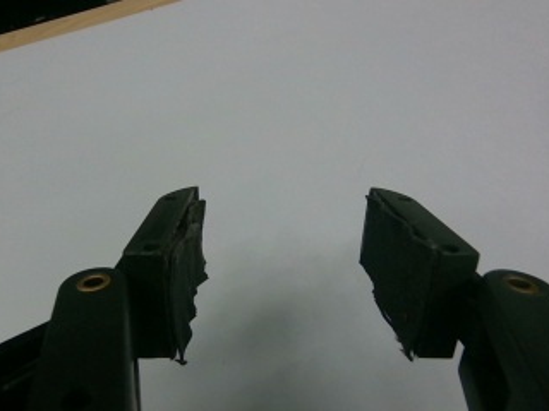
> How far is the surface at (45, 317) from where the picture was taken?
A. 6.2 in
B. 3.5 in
A. 6.2 in
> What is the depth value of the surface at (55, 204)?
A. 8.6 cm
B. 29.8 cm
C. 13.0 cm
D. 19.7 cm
D. 19.7 cm
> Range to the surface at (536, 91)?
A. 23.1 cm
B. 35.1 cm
A. 23.1 cm
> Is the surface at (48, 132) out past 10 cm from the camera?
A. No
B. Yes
B. Yes
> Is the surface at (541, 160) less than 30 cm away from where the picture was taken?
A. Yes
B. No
A. Yes
